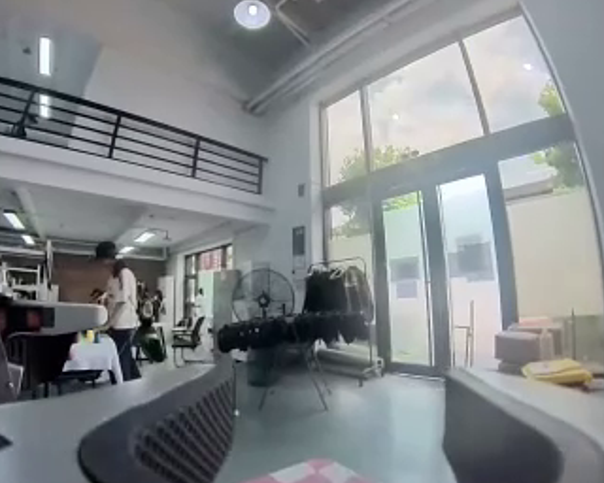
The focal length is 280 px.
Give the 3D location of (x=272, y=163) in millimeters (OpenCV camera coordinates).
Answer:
(-555, -1450, 5175)

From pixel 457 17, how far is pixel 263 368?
207.35 inches

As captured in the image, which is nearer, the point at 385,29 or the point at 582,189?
the point at 582,189

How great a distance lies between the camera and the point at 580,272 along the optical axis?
1948mm

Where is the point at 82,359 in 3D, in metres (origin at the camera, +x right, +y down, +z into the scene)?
(-1.414, 0.749, 1.539)

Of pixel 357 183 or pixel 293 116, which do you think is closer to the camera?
pixel 357 183

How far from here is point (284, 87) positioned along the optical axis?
4678mm

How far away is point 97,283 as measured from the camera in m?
6.981

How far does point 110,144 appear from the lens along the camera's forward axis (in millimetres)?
3566

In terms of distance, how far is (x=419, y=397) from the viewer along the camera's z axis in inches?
101.25

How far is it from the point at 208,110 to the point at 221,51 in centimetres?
128.2

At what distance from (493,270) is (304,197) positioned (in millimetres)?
2880

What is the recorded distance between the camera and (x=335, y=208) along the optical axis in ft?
14.353

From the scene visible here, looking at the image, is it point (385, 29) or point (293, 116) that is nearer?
point (385, 29)

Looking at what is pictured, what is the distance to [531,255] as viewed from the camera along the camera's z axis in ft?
7.641

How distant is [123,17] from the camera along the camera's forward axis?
3.629 metres

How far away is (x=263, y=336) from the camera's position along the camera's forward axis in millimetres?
2653

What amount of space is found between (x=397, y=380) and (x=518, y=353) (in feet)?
5.609

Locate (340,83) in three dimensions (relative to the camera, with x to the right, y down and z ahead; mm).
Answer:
(596, -2593, 4268)

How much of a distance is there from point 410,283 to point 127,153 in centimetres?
429.9

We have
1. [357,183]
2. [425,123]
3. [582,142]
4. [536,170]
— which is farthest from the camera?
[357,183]

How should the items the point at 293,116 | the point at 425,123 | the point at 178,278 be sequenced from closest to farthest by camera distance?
the point at 425,123 < the point at 293,116 < the point at 178,278

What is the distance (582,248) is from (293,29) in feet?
15.888
